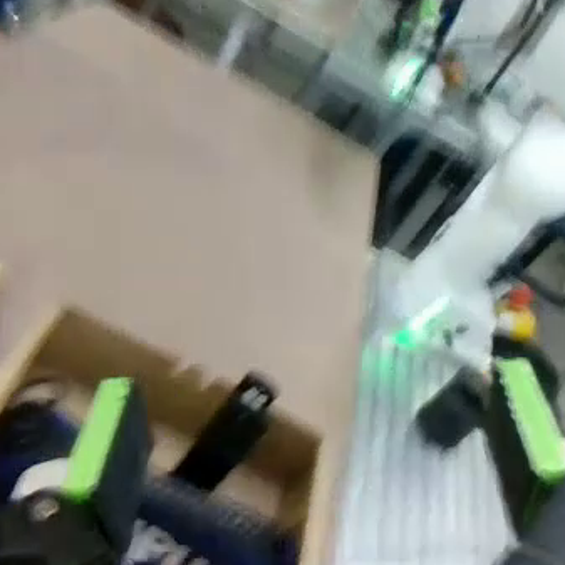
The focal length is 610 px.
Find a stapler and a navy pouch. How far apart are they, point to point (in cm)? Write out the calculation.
Stapler: at (228, 426), depth ~ 39.1 cm
Navy pouch: at (193, 545), depth ~ 33.6 cm
Offset across the image ~ 6.6 cm
Depth offset = 39.1 - 33.6 = 5.5 cm
Straight-line distance = sqrt(offset across the image**2 + depth offset**2) = sqrt(6.6**2 + 5.5**2) = 8.6 cm
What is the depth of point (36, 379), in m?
0.437
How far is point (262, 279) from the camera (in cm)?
68.1
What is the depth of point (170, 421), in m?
0.479
